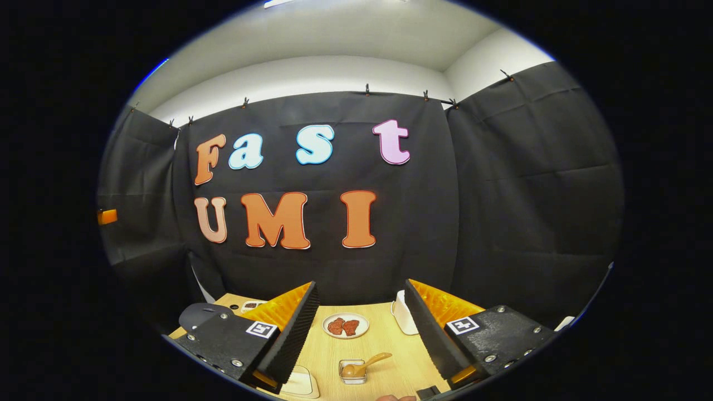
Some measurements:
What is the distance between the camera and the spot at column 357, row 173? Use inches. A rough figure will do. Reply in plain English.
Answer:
Looking through the camera, the spot at column 357, row 173 is about 33in away.
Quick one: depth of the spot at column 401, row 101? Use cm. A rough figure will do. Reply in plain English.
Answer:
In this image, the depth of the spot at column 401, row 101 is roughly 85cm.
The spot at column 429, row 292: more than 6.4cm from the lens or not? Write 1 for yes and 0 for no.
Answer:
1
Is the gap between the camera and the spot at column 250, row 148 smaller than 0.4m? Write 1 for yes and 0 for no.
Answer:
0
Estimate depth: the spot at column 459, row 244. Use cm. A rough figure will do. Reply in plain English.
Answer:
The spot at column 459, row 244 sits 86cm from the camera.
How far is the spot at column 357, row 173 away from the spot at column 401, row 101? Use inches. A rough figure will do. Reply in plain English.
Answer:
The actual distance between the spot at column 357, row 173 and the spot at column 401, row 101 is close to 23in.
